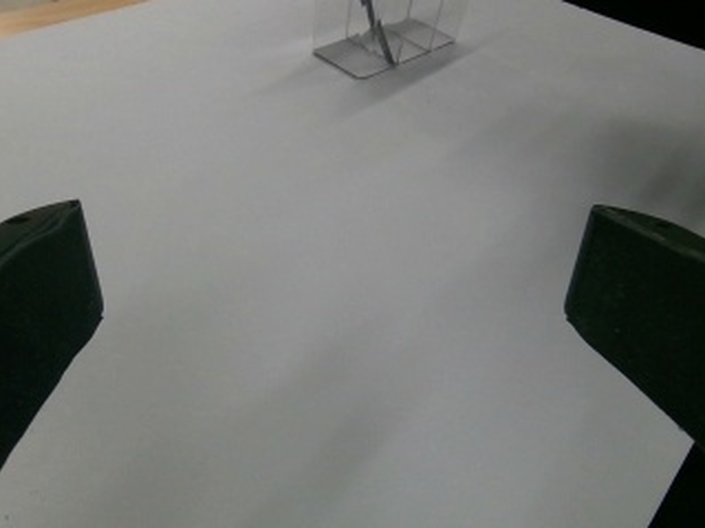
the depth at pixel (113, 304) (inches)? From the viewpoint of this photo, pixel (113, 304) is 8.3 in away.
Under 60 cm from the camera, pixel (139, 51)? yep
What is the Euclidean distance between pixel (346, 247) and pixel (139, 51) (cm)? The Euclidean distance from pixel (346, 247) to pixel (139, 51) measures 25.4 cm.
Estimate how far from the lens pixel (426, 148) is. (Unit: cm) The depth of pixel (426, 148) is 32.4 cm.
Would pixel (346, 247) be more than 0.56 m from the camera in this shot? nope
